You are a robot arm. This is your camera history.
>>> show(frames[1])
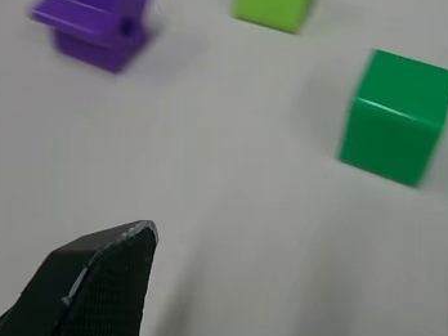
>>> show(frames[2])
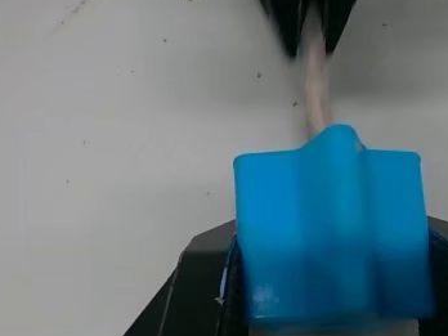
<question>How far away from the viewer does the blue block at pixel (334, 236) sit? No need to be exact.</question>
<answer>About 7 cm</answer>
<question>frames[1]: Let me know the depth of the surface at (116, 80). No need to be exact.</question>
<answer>About 19 cm</answer>
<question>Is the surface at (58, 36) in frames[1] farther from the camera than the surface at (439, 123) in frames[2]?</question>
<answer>Yes</answer>
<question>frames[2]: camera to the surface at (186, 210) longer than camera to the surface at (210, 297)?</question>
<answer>Yes</answer>
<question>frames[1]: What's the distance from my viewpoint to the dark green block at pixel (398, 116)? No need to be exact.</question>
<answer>About 14 cm</answer>
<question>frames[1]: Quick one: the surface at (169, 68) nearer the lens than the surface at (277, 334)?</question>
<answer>No</answer>
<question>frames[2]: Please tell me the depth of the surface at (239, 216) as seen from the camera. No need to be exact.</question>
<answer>About 8 cm</answer>
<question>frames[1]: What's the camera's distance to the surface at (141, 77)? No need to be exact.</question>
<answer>About 20 cm</answer>
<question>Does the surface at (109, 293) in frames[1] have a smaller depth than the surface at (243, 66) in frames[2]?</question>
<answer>Yes</answer>
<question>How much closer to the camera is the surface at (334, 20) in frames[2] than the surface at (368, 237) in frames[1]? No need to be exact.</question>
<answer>5 cm</answer>
